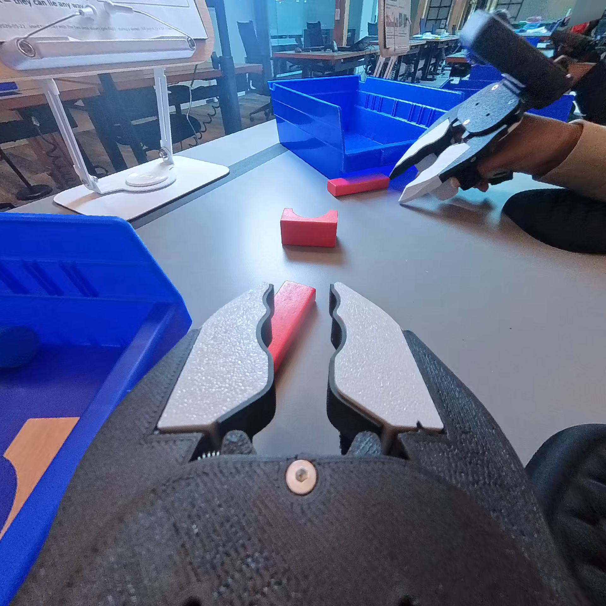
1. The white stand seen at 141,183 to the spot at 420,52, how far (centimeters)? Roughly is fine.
654 cm
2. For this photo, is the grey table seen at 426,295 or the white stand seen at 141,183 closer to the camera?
The grey table
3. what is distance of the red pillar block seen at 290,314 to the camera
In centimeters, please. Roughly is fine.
20 cm
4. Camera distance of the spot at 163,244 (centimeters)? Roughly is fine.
30 cm
